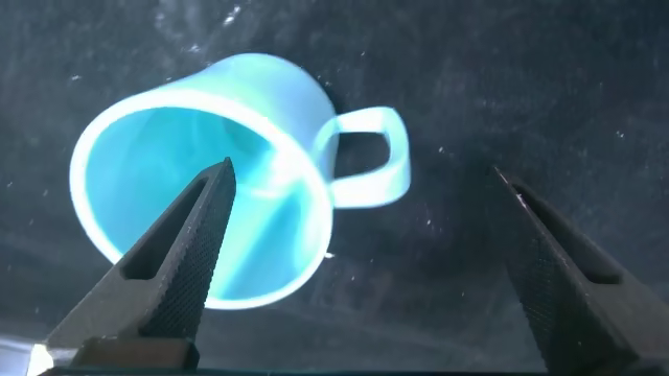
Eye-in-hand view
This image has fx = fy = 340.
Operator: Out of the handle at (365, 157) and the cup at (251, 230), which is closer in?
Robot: the cup
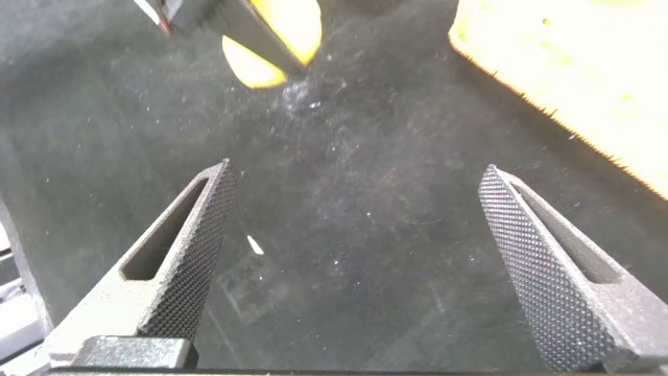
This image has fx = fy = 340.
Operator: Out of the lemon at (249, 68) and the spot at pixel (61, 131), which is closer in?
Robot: the lemon at (249, 68)
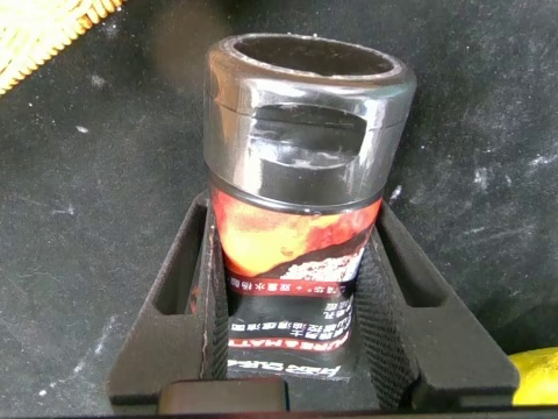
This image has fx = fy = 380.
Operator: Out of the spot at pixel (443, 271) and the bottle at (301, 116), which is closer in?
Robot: the bottle at (301, 116)
